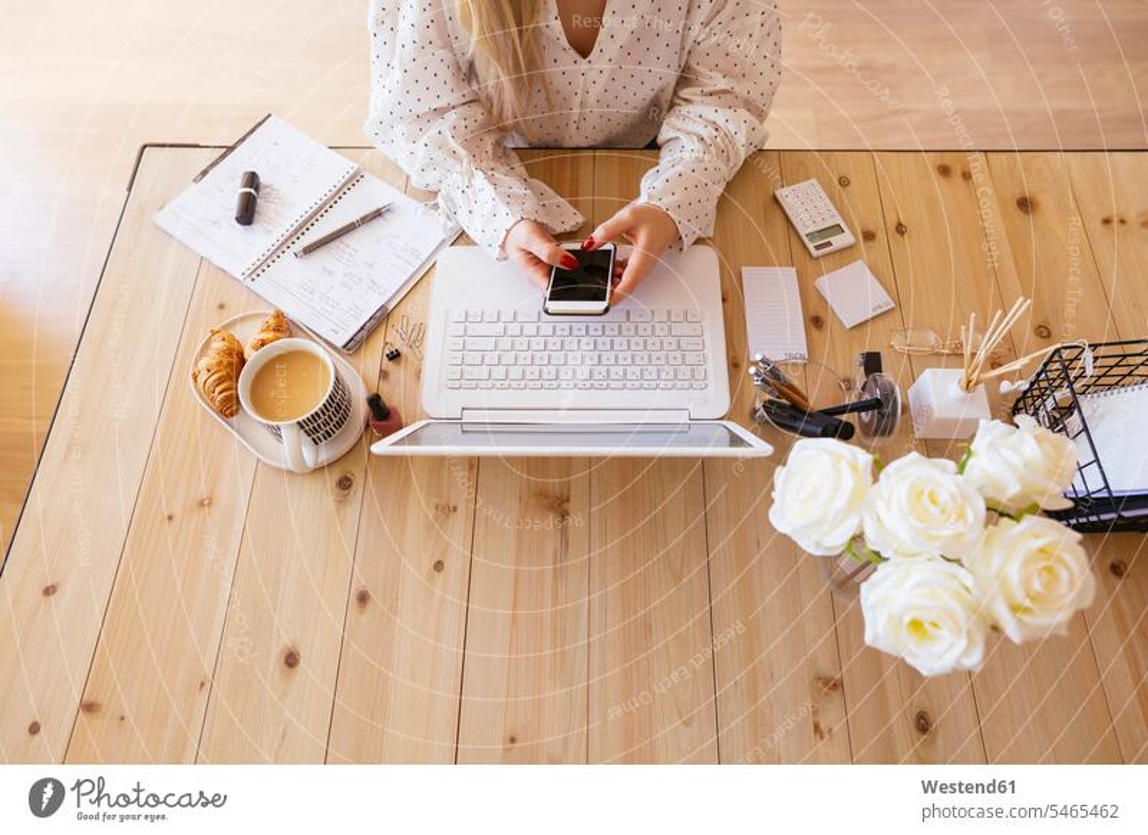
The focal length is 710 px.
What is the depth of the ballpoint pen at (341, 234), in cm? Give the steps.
Edge pixels: (294, 256), (390, 205)
Physical size across the view ≈ 15.3 cm
Size in the image = √((390 - 294)² + (256 - 205)²) = 109 px
Distance from the camera = focal length × physical size / size in the image = 710 × 15.3 / 109 = 99.7 cm
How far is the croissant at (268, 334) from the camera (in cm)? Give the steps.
Edge pixels: (244, 350), (290, 326)
Physical size across the view ≈ 6.6 cm
Size in the image = √((290 - 244)² + (350 - 326)²) = 52 px
Distance from the camera = focal length × physical size / size in the image = 710 × 6.6 / 52 = 90.1 cm
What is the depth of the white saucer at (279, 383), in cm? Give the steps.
Edge pixels: (213, 329), (347, 452)
Physical size across the view ≈ 22.7 cm
Size in the image = √((347 - 213)² + (452 - 329)²) = 182 px
Distance from the camera = focal length × physical size / size in the image = 710 × 22.7 / 182 = 88.6 cm
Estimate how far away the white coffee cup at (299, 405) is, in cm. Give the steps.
Edge pixels: (299, 337), (299, 472)
Physical size across the view ≈ 15.6 cm
Size in the image = 472 - 337 = 135 px
Distance from the camera = focal length × physical size / size in the image = 710 × 15.6 / 135 = 82.0 cm
